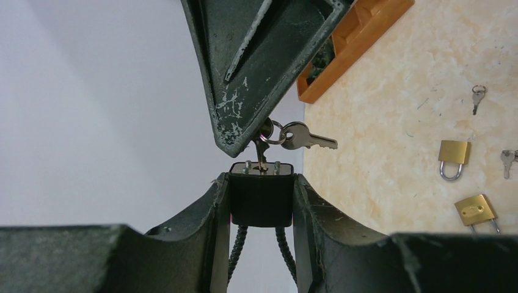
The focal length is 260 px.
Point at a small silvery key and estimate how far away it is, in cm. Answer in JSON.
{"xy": [479, 90], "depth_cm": 36.0}
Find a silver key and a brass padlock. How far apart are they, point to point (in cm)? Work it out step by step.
Silver key: at (301, 140), depth: about 13.1 cm
Brass padlock: at (454, 152), depth: about 36.5 cm
Difference in the image plane: about 24.8 cm
Depth difference = 36.5 - 13.1 = 23.4 cm
Straight-line distance = sqrt(difference in the image plane^2 + depth difference^2) = sqrt(24.8^2 + 23.4^2) = 34.1 cm
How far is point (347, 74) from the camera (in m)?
0.641
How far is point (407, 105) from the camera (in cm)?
46.5
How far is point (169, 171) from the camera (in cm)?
63.9
